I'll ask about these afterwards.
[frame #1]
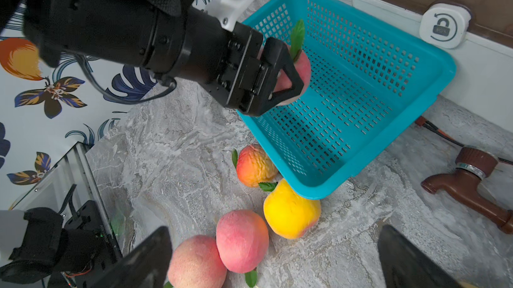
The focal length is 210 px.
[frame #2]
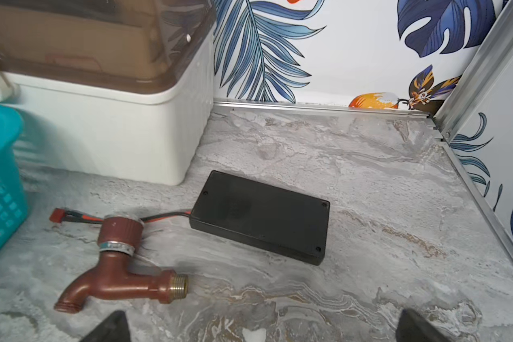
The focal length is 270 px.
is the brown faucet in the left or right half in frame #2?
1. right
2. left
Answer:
2
